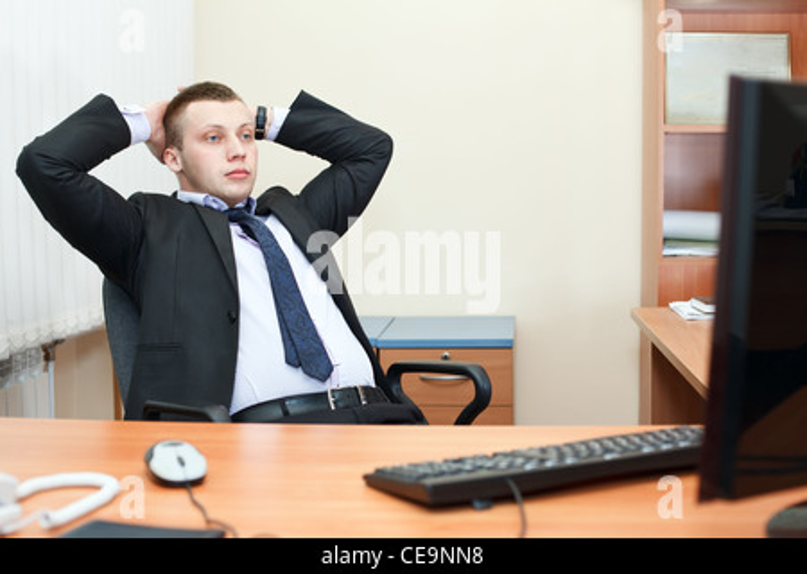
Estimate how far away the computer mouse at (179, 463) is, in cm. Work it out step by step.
Endpoints: (145, 463), (207, 463)
Actual size ≈ 7.2 cm
Size in the image = 207 - 145 = 62 px
Focal length ≈ 900 px
Depth = focal length · actual size / size in the image = 900 · 7.2 / 62 = 104.5 cm
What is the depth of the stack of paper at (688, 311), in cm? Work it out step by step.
Endpoints: (669, 307), (714, 307)
Actual size ≈ 13.5 cm
Size in the image = 714 - 669 = 45 px
Depth = focal length · actual size / size in the image = 900 · 13.5 / 45 = 270.0 cm
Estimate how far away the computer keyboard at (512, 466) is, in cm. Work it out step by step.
Endpoints: (376, 489), (702, 444)
Actual size ≈ 36.9 cm
Size in the image = √((702 - 376)² + (489 - 444)²) = 329 px
Depth = focal length · actual size / size in the image = 900 · 36.9 / 329 = 100.9 cm
